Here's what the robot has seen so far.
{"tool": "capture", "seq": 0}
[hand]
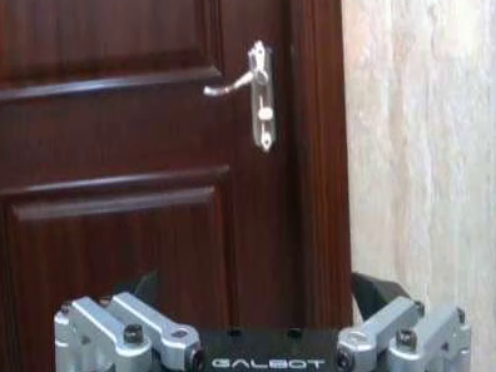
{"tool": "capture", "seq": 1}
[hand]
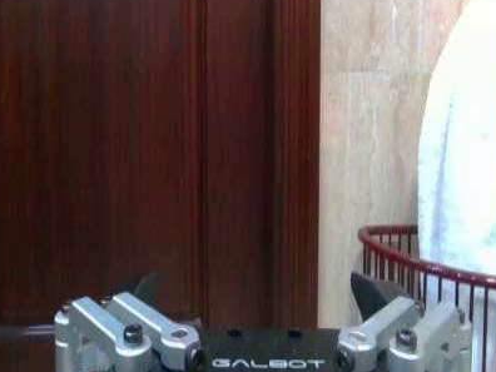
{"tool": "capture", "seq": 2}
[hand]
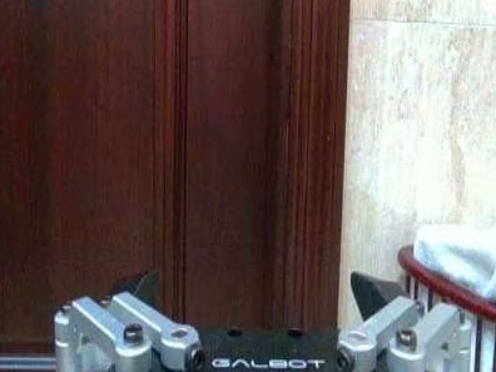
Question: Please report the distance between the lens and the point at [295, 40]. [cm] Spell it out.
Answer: Forty-six centimetres

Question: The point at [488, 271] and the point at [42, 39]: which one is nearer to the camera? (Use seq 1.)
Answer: The point at [488, 271]

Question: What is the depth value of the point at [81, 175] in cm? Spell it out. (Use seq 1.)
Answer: Seventy-seven centimetres

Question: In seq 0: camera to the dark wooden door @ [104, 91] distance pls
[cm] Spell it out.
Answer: Seventy-three centimetres

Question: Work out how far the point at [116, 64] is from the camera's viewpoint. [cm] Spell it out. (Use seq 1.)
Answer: Seventy-five centimetres

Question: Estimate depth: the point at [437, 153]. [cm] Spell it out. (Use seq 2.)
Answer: Fifty centimetres

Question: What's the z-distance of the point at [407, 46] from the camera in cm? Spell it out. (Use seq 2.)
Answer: Forty-eight centimetres

